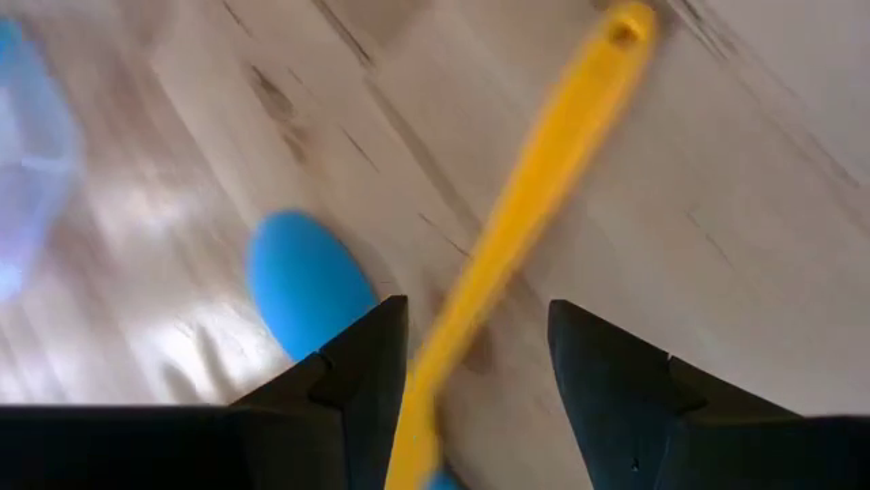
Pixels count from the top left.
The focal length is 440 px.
1. How far left or right of the fingertips is the blue spatula @ (306, 278)? I need it in inches. Leave out the unit. Count left as positive.
+2.5
2. How far is it from the fingertips to the yellow spatula @ (536, 204)? I need it in inches. Leave out the unit.
1.8
3. If the gripper moves 4.9 in in the direction it points, is it still short of the blue spatula @ (306, 278), or not? Return a boolean.
false
